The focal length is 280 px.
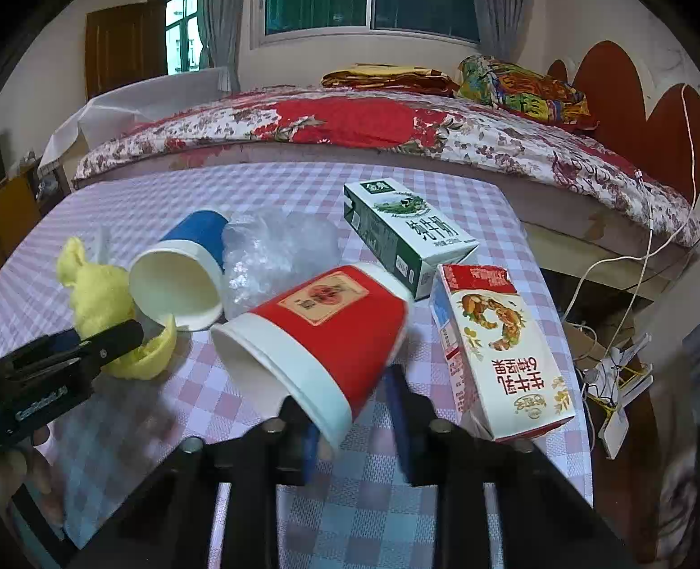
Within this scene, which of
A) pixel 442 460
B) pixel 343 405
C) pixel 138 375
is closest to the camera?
pixel 442 460

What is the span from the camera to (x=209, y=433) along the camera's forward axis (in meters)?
0.12

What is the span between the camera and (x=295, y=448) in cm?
7.1

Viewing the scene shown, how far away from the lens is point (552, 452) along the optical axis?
0.10 m

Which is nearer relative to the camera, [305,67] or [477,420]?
[477,420]

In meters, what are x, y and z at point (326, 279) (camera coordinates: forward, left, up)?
(0.125, 0.010, 0.002)

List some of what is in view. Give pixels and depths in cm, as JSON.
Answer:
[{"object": "blue cup", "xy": [188, 260], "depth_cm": 14.2}, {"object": "checked tablecloth", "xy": [126, 206], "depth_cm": 35.8}, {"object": "green carton", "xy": [395, 233], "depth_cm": 18.4}, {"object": "red cup", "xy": [325, 328], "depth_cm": 10.0}]

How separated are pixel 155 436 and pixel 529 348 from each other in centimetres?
21.5

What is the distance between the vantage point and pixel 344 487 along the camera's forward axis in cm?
10.3

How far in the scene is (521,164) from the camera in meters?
0.35

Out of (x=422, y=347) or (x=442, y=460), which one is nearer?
(x=442, y=460)

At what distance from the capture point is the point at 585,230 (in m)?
0.39

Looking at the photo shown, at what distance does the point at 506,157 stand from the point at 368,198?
0.979 ft

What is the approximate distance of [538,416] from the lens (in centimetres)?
8.9

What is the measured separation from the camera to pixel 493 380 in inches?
4.11

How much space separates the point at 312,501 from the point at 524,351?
126 millimetres

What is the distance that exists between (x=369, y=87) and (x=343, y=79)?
10.7 cm

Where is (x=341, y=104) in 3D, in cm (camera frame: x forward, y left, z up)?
(42.4, 1.7, 32.7)
